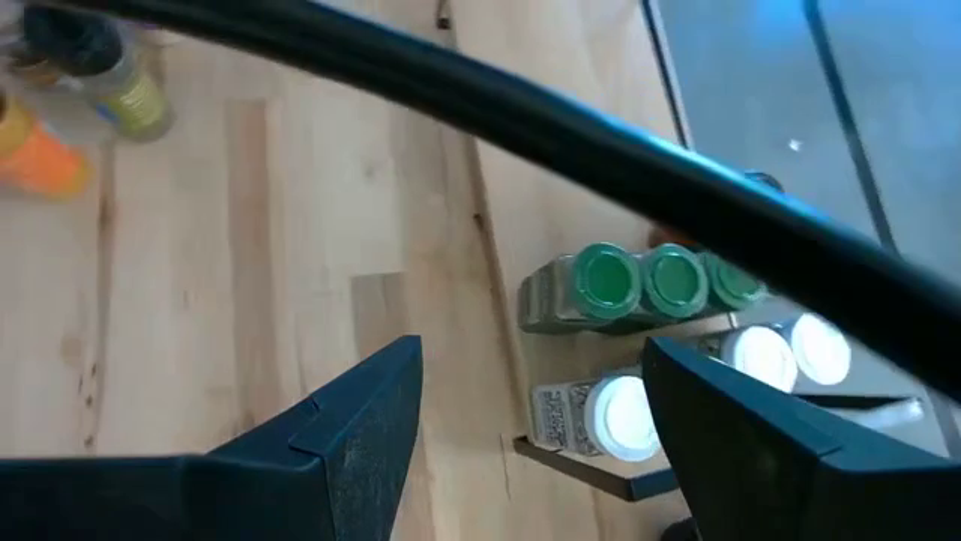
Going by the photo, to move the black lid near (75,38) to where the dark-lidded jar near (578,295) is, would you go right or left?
right
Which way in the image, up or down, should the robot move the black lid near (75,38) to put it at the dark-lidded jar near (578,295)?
down
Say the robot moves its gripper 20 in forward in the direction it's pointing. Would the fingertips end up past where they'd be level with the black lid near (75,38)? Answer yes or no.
yes
